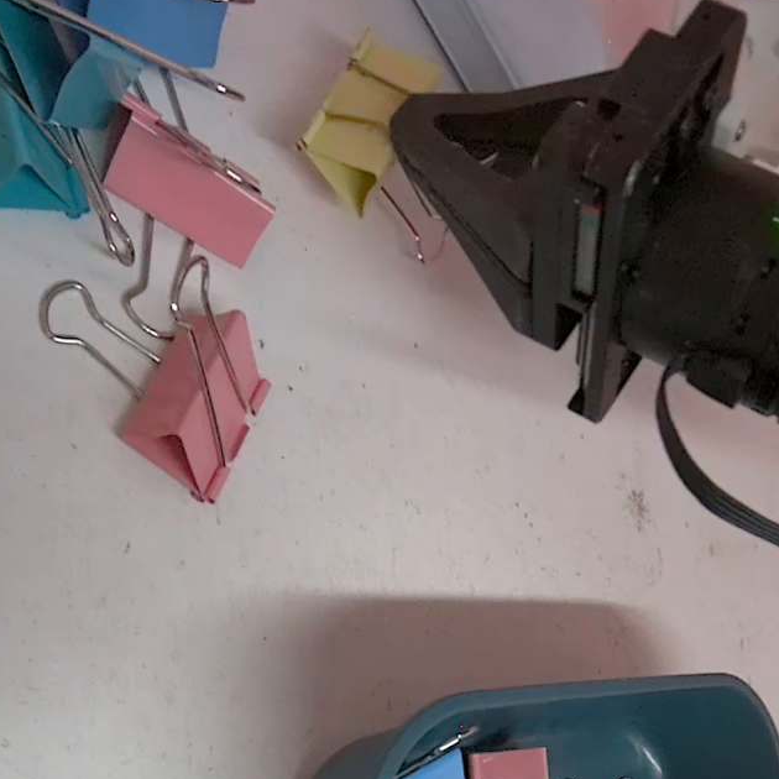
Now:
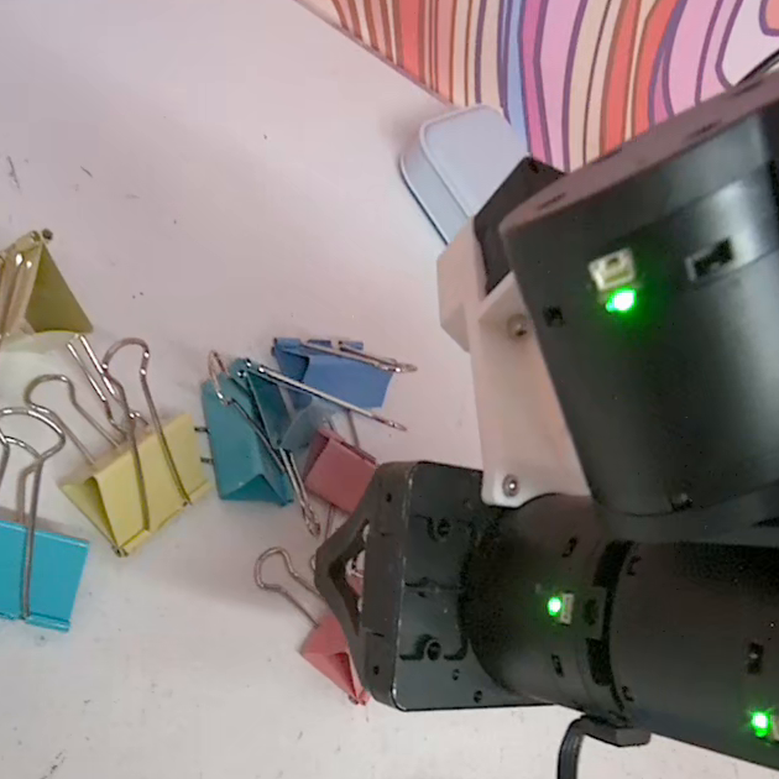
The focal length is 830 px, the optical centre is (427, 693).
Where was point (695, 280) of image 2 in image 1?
moved
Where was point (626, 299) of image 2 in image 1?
moved
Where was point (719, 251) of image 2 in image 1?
moved
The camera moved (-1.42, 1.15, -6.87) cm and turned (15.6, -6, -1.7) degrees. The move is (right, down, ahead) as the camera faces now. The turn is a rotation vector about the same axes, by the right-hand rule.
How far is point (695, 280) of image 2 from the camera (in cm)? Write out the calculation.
Same point in image 1: it moved, so can't triangulate
Depth by eye ≈ 13.5 cm
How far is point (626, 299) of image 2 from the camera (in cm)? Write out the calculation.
Same point in image 1: it moved, so can't triangulate
Depth by eye ≈ 14.1 cm
